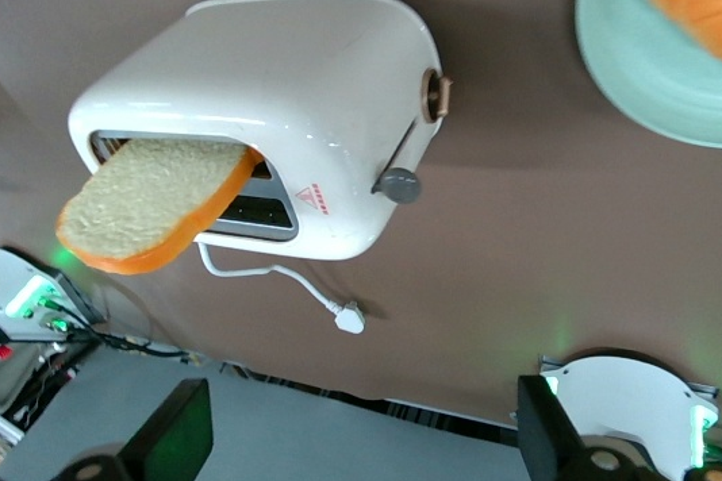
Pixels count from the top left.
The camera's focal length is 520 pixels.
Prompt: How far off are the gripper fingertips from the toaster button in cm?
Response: Approximately 15.4 centimetres

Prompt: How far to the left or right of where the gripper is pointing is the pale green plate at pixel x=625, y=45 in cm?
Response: 15.6 centimetres to the right

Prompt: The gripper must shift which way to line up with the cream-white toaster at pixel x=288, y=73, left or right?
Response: Left

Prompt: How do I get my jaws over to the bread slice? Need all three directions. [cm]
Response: 13.6 centimetres to the left / 3.0 centimetres up / 14.9 centimetres forward

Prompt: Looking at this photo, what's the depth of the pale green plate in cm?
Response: Approximately 34.1 centimetres

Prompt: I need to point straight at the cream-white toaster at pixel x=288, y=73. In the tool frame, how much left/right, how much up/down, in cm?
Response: 5.6 centimetres to the left / 10.3 centimetres up

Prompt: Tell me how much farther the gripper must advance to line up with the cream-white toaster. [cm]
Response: Approximately 15.5 centimetres

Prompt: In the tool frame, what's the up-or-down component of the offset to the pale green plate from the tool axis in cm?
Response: 12.7 centimetres up

